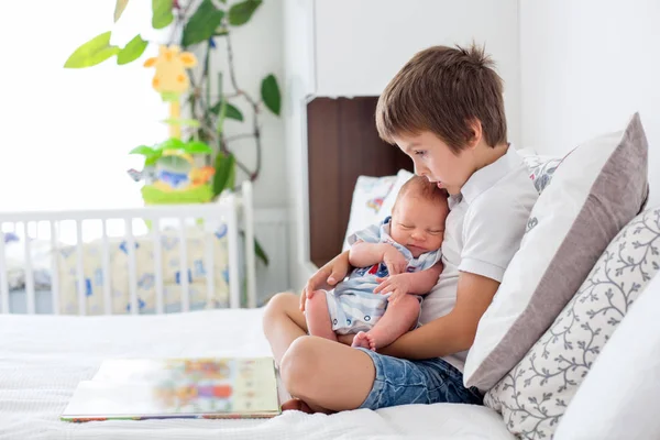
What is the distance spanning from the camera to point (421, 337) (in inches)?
44.6

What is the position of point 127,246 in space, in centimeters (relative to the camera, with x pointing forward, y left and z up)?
(252, 70, -9)

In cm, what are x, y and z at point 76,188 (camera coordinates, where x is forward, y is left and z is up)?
(307, 106, 13)

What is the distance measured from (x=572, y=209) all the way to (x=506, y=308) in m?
0.15

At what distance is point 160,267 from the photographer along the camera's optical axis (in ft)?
7.82

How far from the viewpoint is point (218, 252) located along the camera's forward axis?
256 cm

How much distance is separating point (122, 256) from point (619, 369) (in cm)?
206

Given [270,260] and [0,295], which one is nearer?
[0,295]

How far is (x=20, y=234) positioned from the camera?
2.93 m

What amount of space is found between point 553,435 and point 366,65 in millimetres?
1525

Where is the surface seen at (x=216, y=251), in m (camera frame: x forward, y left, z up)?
(2.56, 0.40, -0.11)

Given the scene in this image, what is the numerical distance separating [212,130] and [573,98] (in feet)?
6.07

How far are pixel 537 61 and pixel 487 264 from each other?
3.45 feet

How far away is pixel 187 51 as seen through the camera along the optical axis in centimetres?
312

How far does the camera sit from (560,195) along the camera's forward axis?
98 centimetres

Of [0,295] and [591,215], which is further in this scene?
[0,295]

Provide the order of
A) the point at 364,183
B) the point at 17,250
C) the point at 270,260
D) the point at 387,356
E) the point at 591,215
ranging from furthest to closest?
1. the point at 270,260
2. the point at 17,250
3. the point at 364,183
4. the point at 387,356
5. the point at 591,215

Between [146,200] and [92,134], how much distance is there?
490 mm

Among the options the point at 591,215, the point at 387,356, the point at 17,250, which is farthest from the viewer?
the point at 17,250

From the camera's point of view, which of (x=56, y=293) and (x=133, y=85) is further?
(x=133, y=85)

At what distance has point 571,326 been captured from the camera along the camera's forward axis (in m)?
0.88

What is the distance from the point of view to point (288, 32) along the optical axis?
2867mm

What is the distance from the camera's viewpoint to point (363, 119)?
8.49 feet
